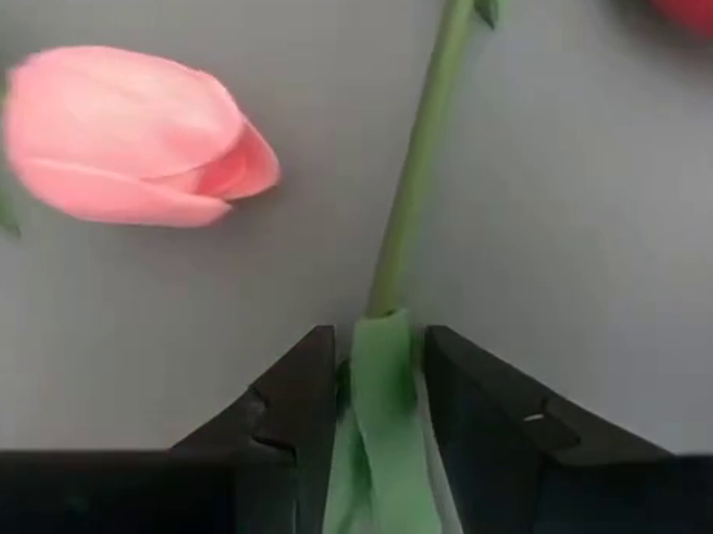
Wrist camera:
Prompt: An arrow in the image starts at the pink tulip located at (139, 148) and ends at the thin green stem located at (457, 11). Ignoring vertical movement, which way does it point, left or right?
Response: right

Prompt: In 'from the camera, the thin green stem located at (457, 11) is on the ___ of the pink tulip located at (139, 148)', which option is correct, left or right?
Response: right

